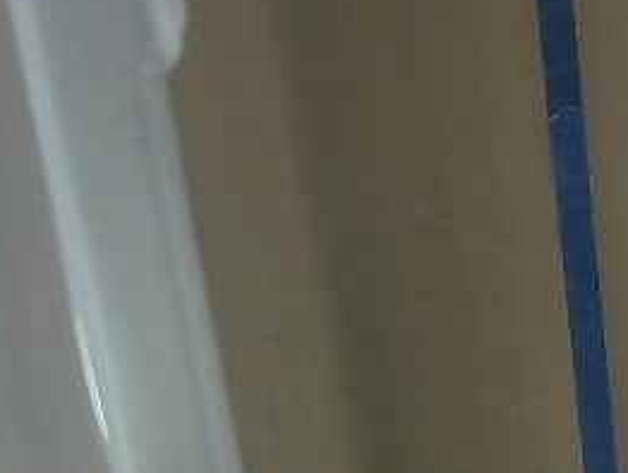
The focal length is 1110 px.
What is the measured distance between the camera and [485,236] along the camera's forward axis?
0.31 m

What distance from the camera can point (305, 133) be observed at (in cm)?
30.6

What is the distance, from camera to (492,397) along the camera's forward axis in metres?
0.31

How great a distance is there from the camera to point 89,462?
1.048 ft

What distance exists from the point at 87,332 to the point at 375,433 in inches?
3.33

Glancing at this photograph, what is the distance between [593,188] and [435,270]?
49 millimetres

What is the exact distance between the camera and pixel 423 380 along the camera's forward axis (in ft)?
1.02

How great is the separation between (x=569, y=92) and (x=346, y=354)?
94 millimetres

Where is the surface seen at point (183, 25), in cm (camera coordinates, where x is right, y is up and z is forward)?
(-3.4, 5.5, 30.6)

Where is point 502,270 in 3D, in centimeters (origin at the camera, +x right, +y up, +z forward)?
(5.2, -0.9, 30.7)

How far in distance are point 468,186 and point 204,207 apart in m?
0.07

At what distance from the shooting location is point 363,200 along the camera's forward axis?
307 millimetres

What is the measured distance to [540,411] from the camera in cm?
31.0

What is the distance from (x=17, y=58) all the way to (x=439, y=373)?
0.14 m

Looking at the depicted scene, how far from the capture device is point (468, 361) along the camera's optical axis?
1.016 feet

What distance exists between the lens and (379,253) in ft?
1.01

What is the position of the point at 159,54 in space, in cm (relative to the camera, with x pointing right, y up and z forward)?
(-4.0, 4.8, 30.7)
